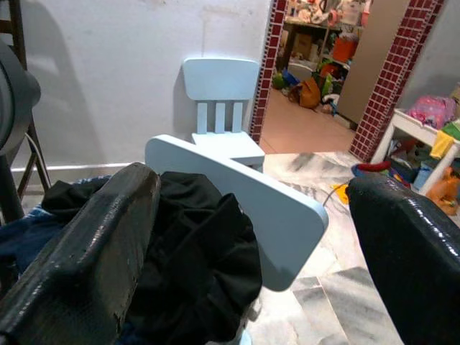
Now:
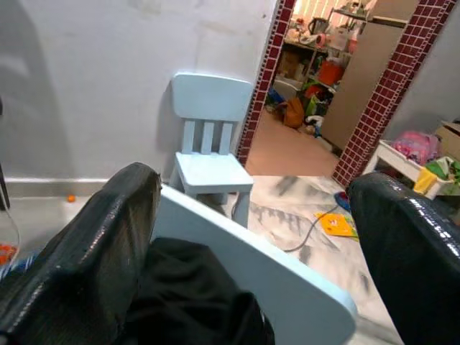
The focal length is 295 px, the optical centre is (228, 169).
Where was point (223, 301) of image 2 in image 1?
[214, 210]
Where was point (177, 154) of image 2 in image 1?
[193, 134]
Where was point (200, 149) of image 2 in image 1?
[214, 129]
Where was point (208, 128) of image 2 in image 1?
[220, 108]
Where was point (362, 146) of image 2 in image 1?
[377, 117]
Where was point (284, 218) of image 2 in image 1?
[301, 191]
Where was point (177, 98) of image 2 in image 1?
[188, 81]
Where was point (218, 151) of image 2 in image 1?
[231, 129]
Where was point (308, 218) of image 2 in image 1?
[324, 190]
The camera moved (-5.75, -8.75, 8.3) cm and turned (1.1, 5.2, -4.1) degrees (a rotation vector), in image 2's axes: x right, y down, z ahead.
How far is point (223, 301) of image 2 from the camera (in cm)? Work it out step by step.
Same point in image 1: (214, 210)
Lens distortion: small
With the camera's turn undone = (214, 210) rotated by (-1.1, -5.2, 4.1) degrees = (184, 214)
Parallax in y = 214 - 301 = -87 px
Pixels from centre = 214 - 169 = 45 px
Depth = (focal length * move down - pixels from centre * move ahead) / parallax = (295 * (-8.75) - 45 * 8.3) / (-87) = (-2581.25 - 373.5) / (-87) = -2954.75 / (-87) = 34.0 cm
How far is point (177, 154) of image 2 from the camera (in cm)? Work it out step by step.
Same point in image 1: (193, 134)
Lens distortion: small
With the camera's turn undone = (193, 134) rotated by (-1.1, -5.2, 4.1) degrees = (168, 136)
Parallax in y = 136 - 154 = -18 px
Pixels from centre = 136 - 169 = -33 px
Depth = (focal length * move down - pixels from centre * move ahead) / parallax = (295 * (-8.75) - (-33) * 8.3) / (-18) = (-2581.25 - (-273.9)) / (-18) = -2307.35 / (-18) = 128.2 cm
